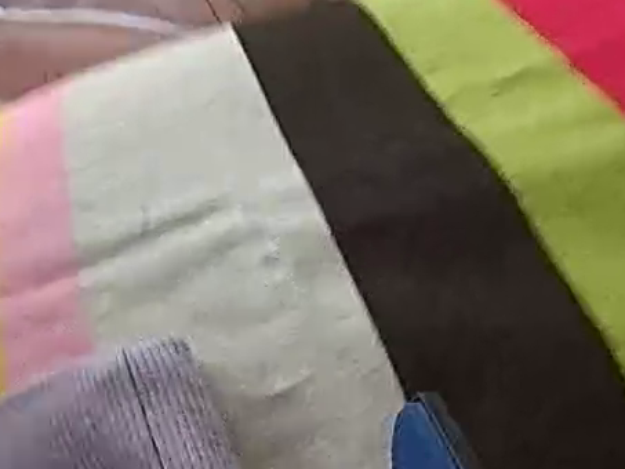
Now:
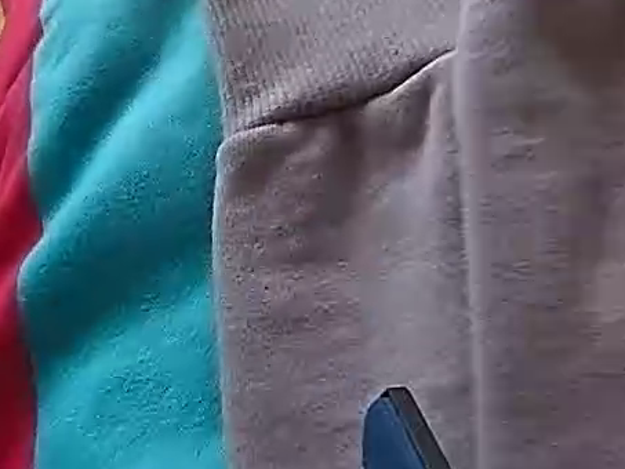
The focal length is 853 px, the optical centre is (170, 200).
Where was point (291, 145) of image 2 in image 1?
out of view
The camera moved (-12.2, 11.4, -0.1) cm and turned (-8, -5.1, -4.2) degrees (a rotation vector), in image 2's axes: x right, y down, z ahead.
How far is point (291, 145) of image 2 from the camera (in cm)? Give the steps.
Match in image 1: out of view, so can't triangulate
Estimated depth ≈ 17.8 cm
